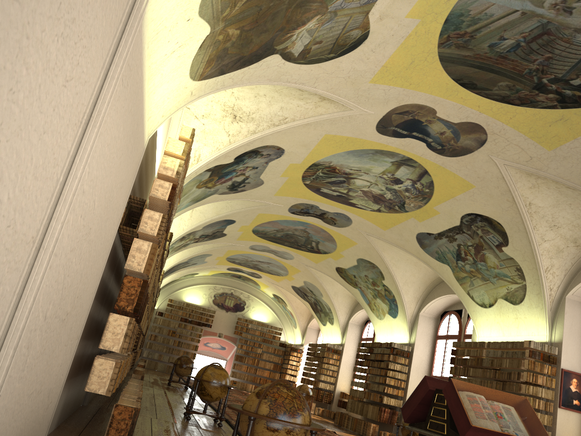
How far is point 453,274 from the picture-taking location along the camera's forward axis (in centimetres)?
1703

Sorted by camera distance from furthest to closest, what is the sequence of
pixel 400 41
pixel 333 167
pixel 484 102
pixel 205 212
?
pixel 205 212, pixel 333 167, pixel 484 102, pixel 400 41

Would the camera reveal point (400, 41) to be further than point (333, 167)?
No

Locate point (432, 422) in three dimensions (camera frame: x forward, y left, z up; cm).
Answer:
(727, -205, -280)

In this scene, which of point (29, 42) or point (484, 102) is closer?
point (29, 42)

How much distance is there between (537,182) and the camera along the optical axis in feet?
38.9

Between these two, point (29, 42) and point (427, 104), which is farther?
point (427, 104)

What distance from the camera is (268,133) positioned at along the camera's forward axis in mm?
11546

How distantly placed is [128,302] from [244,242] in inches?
705

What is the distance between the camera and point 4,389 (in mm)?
3469

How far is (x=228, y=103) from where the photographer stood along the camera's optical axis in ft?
35.5

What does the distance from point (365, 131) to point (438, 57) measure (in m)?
3.30

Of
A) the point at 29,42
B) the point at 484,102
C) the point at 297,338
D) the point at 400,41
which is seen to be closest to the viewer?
the point at 29,42

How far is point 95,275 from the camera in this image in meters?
6.10

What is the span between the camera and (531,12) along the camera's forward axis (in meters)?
7.62

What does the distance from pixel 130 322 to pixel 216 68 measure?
3800 mm

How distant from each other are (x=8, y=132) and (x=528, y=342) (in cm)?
1361

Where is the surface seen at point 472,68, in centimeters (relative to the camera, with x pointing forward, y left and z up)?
(916, -331, 290)

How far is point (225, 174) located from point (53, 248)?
1007 centimetres

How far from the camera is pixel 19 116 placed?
2.51 m

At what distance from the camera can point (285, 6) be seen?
6692 mm

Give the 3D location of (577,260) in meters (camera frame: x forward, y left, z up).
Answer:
(13.42, -7.65, -0.87)

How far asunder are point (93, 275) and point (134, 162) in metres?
1.52
